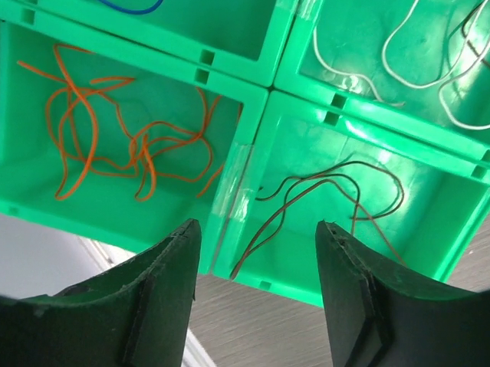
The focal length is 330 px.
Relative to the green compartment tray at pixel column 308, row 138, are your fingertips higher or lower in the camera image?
Lower.
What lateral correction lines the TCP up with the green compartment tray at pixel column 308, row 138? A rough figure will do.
Right 3 cm.
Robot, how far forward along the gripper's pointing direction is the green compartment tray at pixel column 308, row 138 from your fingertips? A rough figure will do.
About 11 cm.
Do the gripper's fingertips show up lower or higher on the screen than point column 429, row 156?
Lower.
